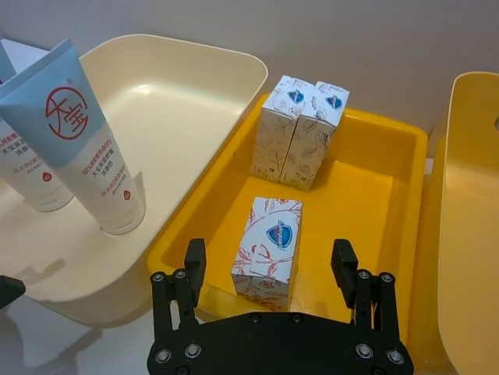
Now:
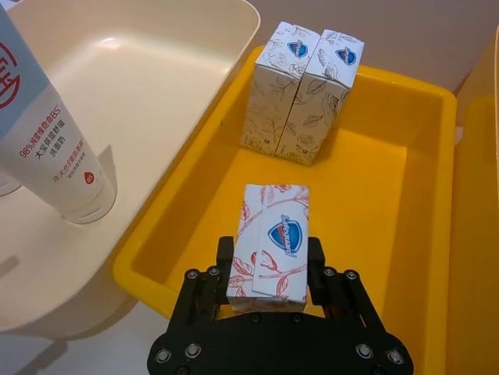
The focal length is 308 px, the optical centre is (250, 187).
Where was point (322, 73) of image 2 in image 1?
[314, 115]
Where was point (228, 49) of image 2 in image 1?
[240, 96]
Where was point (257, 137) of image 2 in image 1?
[264, 166]
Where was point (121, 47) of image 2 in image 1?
[152, 92]
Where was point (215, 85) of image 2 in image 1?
[230, 124]
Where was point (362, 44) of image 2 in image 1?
[347, 92]
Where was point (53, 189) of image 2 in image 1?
[100, 202]
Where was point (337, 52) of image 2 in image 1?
[327, 99]
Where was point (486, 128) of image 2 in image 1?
[440, 157]
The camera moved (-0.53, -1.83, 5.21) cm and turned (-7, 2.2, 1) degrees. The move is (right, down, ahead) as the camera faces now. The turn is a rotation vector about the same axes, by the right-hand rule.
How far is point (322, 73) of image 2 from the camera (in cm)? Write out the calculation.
Same point in image 1: (314, 115)
Lens distortion: small
With the camera's turn undone = (314, 115) rotated by (7, -2.2, -1) degrees = (302, 74)
Disparity in x = 302 - 322 = -20 px
Pixels from centre = 302 - 250 = 52 px
Depth = (focal length × move right - pixels from centre × move ahead) / disparity = (308 × (-0.53) - 52 × 5.21) / (-20) = (-163.24 - 270.92) / (-20) = -434.16 / (-20) = 21.7 cm
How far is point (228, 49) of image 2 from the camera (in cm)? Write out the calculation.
Same point in image 1: (240, 96)
Lens distortion: small
With the camera's turn undone = (240, 96) rotated by (7, -2.2, -1) degrees = (225, 53)
Disparity in y = 53 - 49 = 4 px, too small to triangulate
Depth by eye ≈ 36.5 cm
